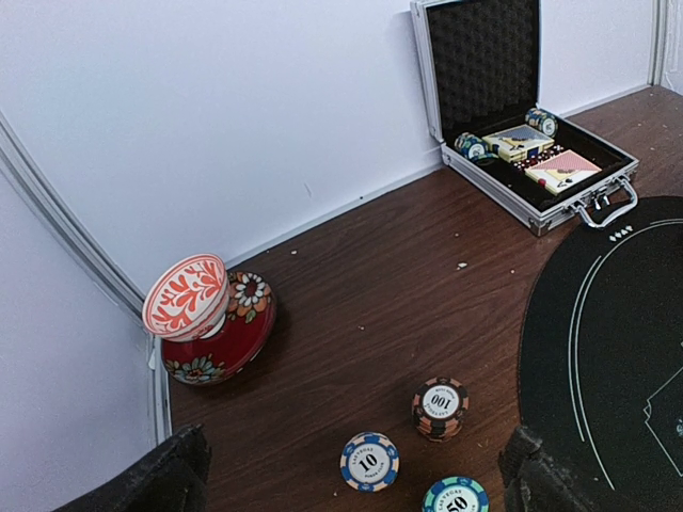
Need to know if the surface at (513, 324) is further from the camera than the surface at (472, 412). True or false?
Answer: true
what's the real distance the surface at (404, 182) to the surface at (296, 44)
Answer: 24.5 cm
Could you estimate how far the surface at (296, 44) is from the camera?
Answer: 36.3 cm
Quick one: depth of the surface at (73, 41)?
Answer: 25.8 cm
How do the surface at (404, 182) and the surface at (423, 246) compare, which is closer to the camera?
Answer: the surface at (423, 246)
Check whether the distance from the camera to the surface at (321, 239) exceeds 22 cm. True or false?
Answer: true
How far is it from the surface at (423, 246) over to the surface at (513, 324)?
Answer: 14.4 cm
